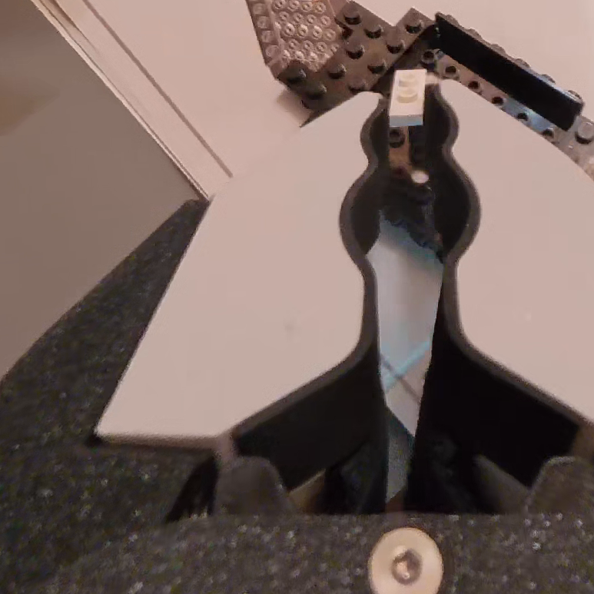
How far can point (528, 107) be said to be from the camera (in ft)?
0.503

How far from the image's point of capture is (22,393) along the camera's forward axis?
3.11 inches

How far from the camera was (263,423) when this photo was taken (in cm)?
7.2

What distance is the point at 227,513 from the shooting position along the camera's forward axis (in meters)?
0.065

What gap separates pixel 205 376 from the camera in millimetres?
77

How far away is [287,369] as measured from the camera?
75 millimetres

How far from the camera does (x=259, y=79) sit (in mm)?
176
